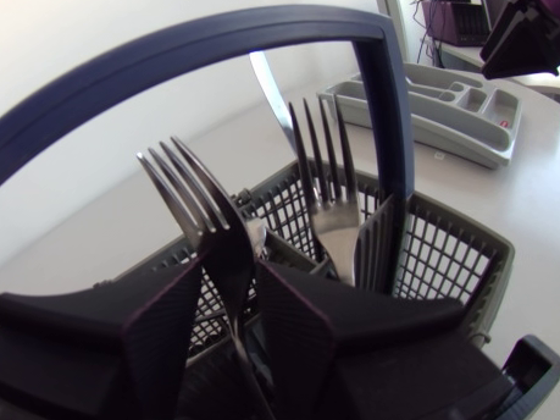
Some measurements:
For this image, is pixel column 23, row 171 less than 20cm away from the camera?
no
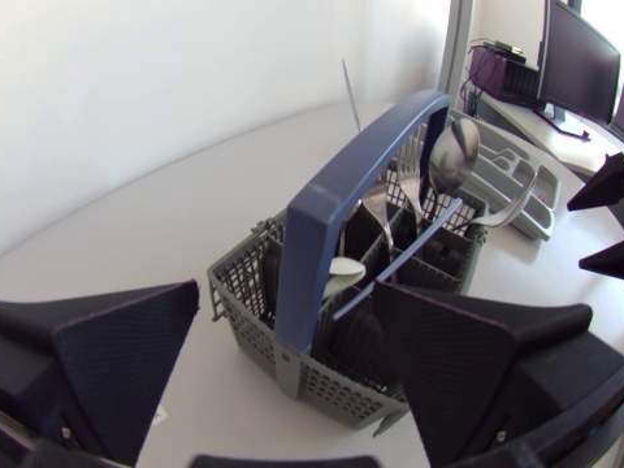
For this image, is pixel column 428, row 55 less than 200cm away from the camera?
yes
